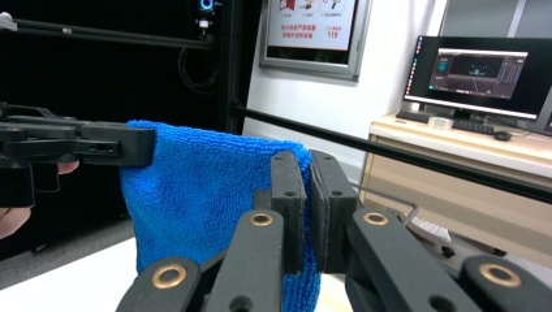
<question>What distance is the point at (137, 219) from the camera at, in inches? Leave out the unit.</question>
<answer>7.5</answer>
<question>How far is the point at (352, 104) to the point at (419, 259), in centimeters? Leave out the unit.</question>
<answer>140.6</answer>
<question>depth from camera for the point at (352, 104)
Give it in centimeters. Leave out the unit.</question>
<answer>138.9</answer>
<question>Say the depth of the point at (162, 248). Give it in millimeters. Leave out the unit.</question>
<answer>187</answer>
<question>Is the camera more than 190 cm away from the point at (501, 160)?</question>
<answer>no</answer>
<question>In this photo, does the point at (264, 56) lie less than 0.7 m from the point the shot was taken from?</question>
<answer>no</answer>
